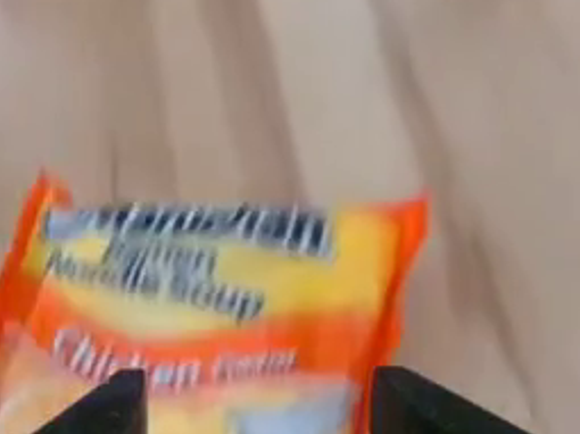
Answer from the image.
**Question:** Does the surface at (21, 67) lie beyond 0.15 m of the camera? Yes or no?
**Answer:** yes

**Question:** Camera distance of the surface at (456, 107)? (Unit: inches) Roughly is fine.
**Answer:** The camera is 10 in from the surface at (456, 107).

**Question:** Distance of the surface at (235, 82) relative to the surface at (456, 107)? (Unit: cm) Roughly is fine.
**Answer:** Around 8 cm.

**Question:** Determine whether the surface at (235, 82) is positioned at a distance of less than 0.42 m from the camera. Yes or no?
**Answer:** yes

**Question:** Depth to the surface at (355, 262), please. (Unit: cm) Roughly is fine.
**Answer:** It's 21 cm away.

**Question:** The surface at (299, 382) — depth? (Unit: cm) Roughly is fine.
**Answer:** I'd estimate 20 cm.

